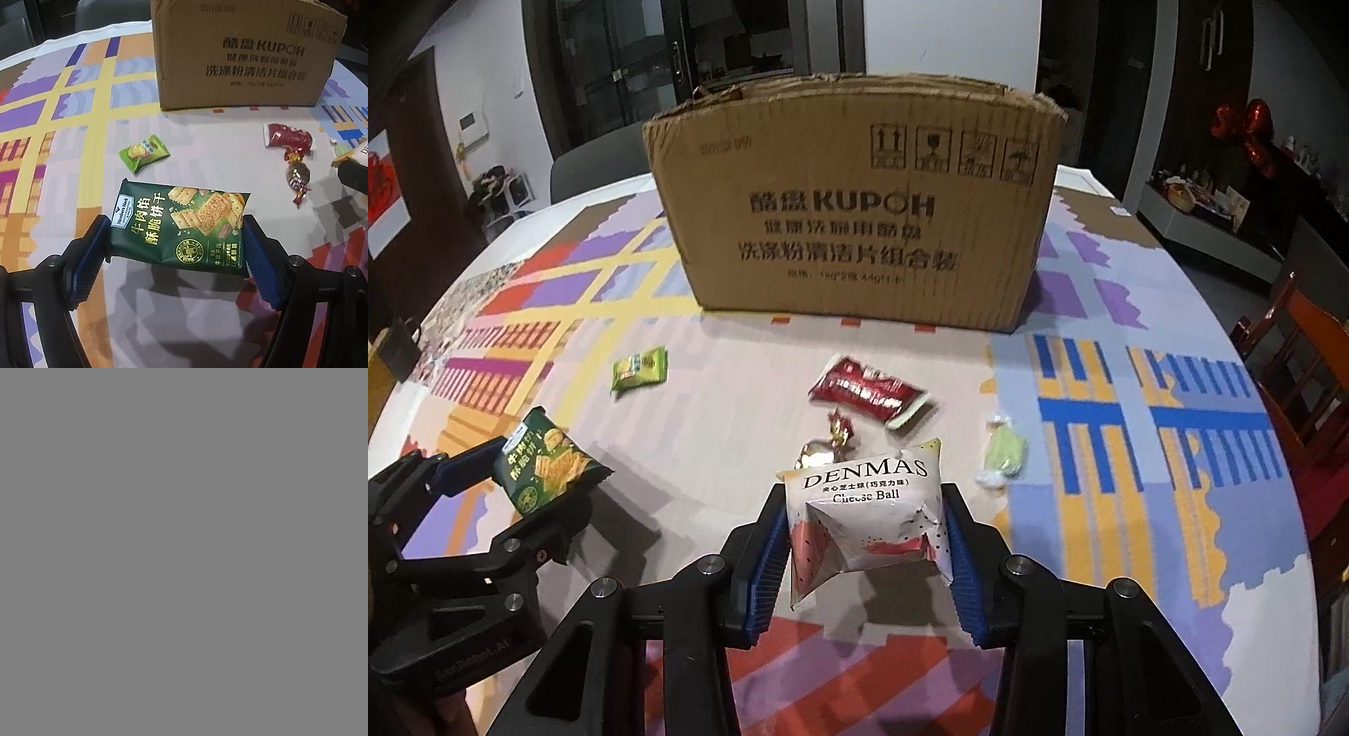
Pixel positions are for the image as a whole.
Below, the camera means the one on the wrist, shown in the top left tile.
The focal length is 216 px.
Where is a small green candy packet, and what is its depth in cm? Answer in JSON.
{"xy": [144, 152], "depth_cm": 20.5}
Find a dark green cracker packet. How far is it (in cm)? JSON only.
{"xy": [182, 227], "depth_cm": 11.0}
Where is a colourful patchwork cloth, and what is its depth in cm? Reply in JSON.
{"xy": [36, 134], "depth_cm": 24.9}
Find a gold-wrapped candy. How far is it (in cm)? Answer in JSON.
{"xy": [298, 176], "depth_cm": 17.9}
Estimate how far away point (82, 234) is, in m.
0.167
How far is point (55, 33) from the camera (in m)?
2.546
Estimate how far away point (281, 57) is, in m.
0.204
